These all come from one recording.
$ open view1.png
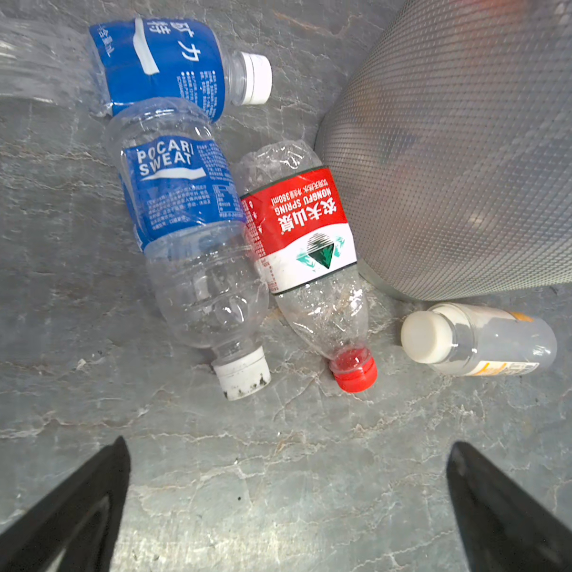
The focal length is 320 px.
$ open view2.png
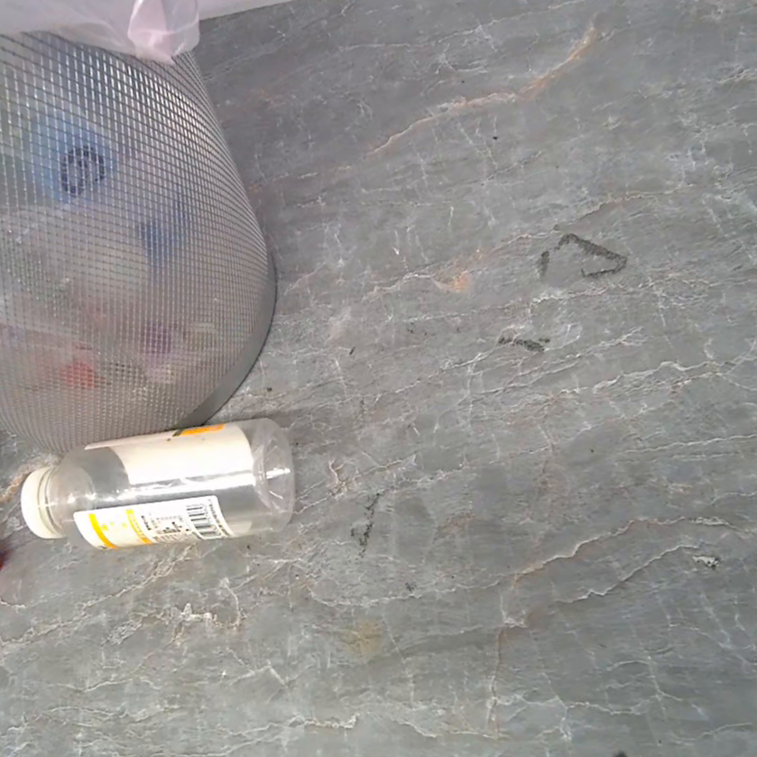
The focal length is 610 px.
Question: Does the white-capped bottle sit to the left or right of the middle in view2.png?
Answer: Left

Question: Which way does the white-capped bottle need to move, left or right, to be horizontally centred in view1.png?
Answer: Left

